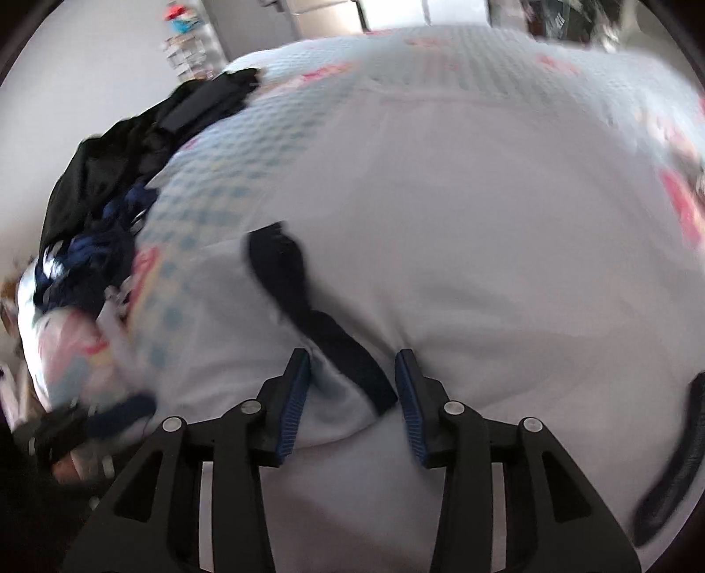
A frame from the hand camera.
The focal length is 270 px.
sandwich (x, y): not found
camera range to the spot at pixel column 409, row 73: 13.5 in
nearest pick (the spot at pixel column 509, row 180, the spot at pixel column 566, row 333): the spot at pixel column 566, row 333
the pale garment at column 463, row 220 rearward offset from the spot at pixel column 339, row 312: 0.9 in
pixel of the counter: no counter in this image
